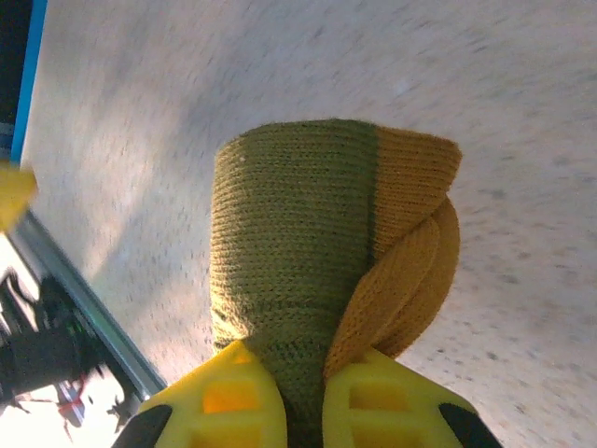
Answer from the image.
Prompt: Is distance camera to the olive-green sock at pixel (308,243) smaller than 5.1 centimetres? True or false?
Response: false

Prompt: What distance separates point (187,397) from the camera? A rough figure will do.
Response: 7 centimetres

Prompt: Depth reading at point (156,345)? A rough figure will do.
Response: 32 centimetres

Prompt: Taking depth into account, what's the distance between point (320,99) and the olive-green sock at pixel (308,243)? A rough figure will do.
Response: 16 centimetres

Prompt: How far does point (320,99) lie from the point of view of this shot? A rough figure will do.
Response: 22 centimetres

